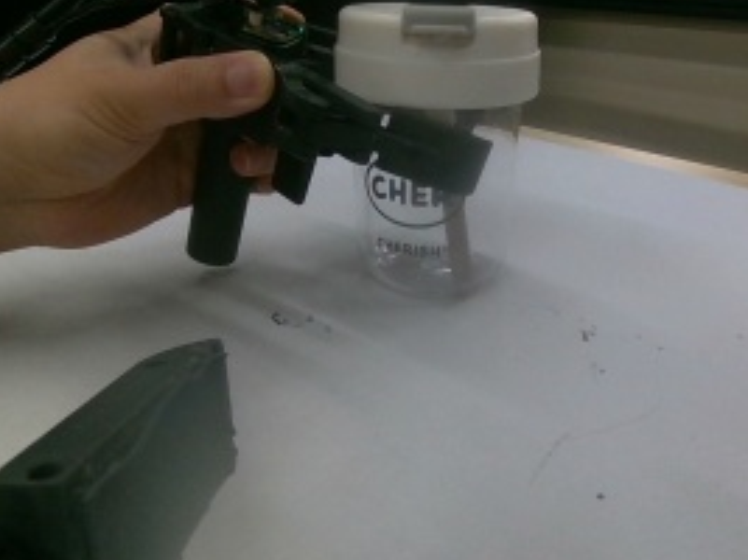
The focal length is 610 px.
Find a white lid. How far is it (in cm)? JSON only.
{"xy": [441, 57], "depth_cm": 21.3}
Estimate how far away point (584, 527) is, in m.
0.169
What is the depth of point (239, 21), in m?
0.222
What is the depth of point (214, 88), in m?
0.199
